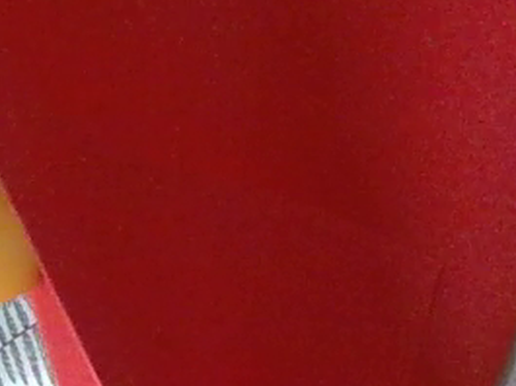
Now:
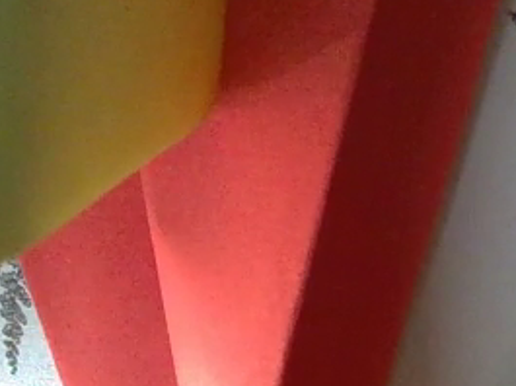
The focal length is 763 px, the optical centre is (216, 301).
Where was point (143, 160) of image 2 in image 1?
moved
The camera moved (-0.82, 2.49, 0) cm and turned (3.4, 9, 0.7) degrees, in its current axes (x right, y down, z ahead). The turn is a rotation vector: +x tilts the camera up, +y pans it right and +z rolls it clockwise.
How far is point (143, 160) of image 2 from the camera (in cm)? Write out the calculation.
Same point in image 1: it moved, so can't triangulate
Estimated depth ≈ 6.1 cm
